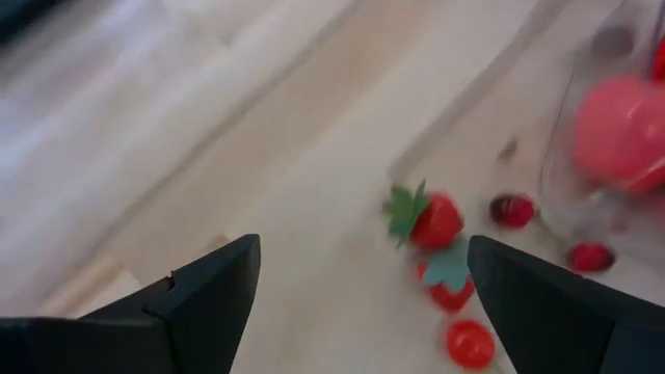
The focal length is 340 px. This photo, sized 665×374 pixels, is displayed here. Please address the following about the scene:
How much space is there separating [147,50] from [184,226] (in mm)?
121

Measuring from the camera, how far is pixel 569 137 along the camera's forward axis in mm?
219

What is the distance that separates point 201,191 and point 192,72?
8.0 cm

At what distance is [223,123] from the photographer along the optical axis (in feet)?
0.700

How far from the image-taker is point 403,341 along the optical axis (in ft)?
0.633

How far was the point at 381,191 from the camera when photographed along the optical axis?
20.9 cm

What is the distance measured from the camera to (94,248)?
197 mm

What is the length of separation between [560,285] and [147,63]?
24.9 centimetres

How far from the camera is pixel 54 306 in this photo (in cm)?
19.1

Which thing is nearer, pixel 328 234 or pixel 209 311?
pixel 209 311

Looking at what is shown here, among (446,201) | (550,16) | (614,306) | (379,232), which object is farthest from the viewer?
(550,16)

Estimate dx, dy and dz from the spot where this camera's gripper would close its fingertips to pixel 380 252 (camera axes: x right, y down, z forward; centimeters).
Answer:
(1.7, 1.9, 9.2)

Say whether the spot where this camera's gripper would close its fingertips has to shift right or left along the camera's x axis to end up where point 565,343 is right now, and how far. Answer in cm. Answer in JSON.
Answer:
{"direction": "right", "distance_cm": 3.7}

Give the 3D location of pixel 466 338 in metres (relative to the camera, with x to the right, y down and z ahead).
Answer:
(0.069, 0.079, 0.178)

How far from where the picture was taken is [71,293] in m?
0.192

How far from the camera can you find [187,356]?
0.064 m

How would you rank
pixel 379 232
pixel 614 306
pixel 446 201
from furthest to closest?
pixel 379 232 > pixel 446 201 > pixel 614 306

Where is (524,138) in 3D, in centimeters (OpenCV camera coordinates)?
(12.3, -3.4, 21.8)

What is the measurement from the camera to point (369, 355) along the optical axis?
19.1 centimetres

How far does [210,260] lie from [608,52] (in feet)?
0.949

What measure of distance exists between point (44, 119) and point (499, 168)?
0.290 metres

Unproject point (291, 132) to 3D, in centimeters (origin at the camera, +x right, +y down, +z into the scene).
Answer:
(-2.8, -3.7, 21.4)

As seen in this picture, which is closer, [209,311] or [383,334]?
[209,311]

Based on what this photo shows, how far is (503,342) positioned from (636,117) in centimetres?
15.6

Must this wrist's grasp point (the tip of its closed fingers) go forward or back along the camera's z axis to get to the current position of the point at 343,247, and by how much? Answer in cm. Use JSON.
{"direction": "forward", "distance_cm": 9.2}

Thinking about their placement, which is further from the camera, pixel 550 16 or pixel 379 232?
pixel 550 16

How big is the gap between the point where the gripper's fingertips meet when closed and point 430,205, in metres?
0.085
